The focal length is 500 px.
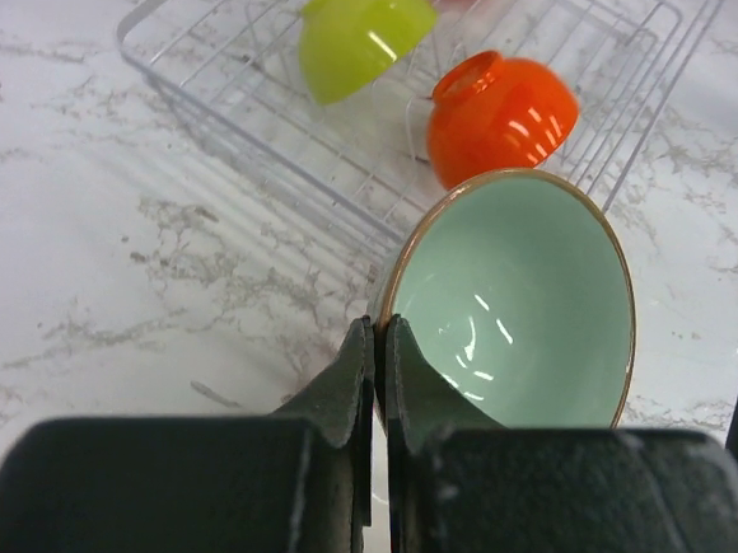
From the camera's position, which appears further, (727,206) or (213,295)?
(727,206)

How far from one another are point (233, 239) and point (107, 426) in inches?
14.13

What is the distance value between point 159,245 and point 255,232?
7.0 cm

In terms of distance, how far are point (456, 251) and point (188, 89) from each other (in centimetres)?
33.4

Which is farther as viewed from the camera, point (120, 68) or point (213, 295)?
point (120, 68)

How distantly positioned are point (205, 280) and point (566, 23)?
0.432 m

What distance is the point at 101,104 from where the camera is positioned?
0.408 metres

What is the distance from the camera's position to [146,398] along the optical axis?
341 mm

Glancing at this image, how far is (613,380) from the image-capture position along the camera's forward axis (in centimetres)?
19.6

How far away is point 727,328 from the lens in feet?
1.324

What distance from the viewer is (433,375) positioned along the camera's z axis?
0.321 feet

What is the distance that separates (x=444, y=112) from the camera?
0.328m

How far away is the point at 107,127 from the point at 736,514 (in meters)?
0.458

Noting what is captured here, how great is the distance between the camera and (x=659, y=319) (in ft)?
1.310

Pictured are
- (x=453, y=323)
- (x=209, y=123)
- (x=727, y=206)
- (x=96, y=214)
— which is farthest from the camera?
(x=727, y=206)

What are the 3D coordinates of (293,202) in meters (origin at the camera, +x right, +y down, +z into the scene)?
(-0.060, -0.059, 0.398)

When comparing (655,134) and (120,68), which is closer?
(120,68)

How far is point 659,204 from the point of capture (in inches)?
17.14

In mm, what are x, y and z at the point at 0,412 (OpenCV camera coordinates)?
(-237, 88, 329)

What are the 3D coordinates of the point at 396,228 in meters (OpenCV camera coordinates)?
(0.022, -0.039, 0.400)

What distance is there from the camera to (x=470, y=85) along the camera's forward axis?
0.314 m

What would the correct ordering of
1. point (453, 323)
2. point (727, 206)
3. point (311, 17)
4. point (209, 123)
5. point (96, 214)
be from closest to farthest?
1. point (453, 323)
2. point (311, 17)
3. point (96, 214)
4. point (209, 123)
5. point (727, 206)

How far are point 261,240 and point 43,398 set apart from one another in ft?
0.582
